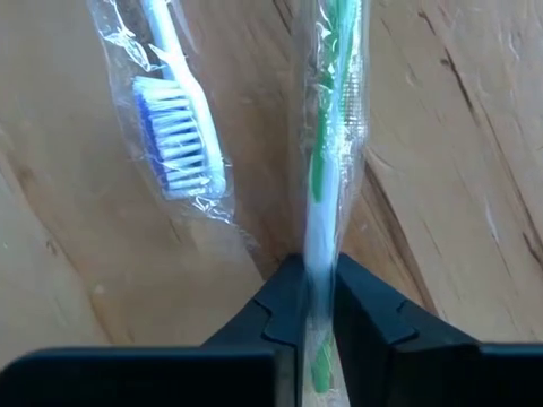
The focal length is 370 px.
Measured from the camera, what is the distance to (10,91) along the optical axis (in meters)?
0.085

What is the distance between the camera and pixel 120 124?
84 millimetres

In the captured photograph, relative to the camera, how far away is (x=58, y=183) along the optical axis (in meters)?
0.089

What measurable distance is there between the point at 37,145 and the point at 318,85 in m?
0.067

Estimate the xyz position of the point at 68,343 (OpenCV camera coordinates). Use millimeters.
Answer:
(-53, 37, 98)

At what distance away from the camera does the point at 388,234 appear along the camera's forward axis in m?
0.093

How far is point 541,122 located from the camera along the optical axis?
8.7cm

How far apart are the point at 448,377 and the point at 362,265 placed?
2.07 inches

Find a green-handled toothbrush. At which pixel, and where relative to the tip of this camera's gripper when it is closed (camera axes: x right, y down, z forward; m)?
(327,137), offset (-0.003, -0.033, -0.027)

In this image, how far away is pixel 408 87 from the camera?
86 millimetres

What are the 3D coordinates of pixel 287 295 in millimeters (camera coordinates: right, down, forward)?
(3, 19, 75)

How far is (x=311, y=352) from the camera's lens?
9.1 centimetres

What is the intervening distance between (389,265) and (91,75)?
0.084m

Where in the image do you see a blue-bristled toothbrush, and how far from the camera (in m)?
(175, 124), 0.079 m

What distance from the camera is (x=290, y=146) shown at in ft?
0.279

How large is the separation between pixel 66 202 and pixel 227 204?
0.040m
